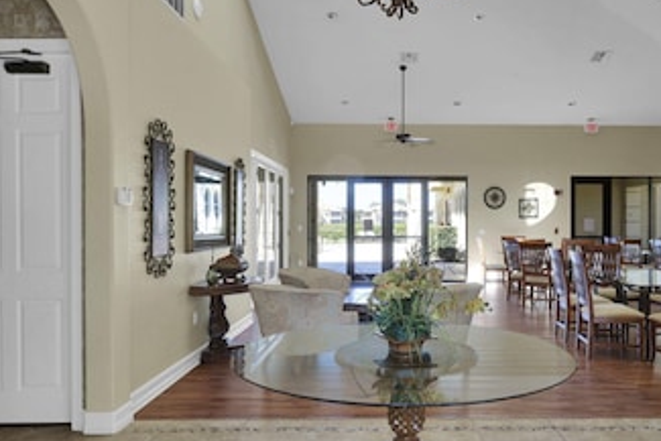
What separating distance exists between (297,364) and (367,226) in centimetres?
878

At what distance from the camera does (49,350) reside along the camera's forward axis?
3668 millimetres

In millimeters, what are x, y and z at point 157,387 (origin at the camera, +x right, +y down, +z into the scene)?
(-1230, 1213, 4288)

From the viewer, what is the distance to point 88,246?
3611 mm

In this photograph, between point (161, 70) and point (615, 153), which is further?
point (615, 153)

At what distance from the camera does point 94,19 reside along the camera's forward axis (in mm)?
3437

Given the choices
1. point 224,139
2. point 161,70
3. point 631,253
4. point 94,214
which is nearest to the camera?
point 94,214

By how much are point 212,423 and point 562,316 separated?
4.10 metres

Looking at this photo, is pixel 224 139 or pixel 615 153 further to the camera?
pixel 615 153

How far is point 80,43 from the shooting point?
345 centimetres

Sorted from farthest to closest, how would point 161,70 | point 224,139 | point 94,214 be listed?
1. point 224,139
2. point 161,70
3. point 94,214

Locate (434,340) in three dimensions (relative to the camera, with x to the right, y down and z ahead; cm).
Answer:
(51, 58, 269)

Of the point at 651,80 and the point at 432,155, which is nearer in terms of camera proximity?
the point at 651,80

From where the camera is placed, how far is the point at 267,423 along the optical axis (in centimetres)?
365

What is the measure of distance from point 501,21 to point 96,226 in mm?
5969

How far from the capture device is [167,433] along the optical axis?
140 inches

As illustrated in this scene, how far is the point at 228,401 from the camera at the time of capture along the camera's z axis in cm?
412

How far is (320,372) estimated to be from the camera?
2251 millimetres

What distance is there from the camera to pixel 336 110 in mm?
10388

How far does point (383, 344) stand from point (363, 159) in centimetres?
851

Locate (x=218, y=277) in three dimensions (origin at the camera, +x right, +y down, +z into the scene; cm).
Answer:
(-96, 51, 517)

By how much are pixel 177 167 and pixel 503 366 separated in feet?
10.8

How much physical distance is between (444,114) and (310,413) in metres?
7.70
